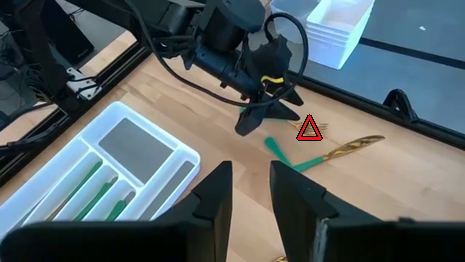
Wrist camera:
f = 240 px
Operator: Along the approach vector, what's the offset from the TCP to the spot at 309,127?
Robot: approx. 383 millimeters
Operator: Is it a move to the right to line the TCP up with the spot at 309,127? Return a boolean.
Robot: true
